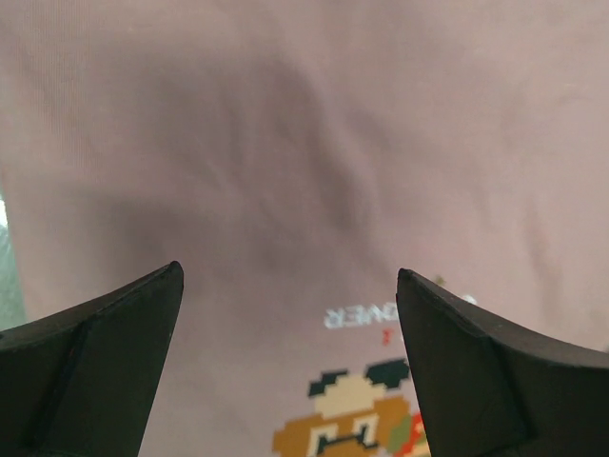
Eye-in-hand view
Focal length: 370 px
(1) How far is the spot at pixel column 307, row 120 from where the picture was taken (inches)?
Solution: roughly 7.1 in
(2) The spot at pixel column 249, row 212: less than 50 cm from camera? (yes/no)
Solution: yes
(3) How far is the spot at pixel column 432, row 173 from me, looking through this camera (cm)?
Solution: roughly 21.8 cm
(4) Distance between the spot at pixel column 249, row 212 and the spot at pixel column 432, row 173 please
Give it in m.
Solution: roughly 0.110 m
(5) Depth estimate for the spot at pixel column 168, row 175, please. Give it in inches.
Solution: roughly 6.6 in
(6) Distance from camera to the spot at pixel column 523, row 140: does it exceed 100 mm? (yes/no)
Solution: yes
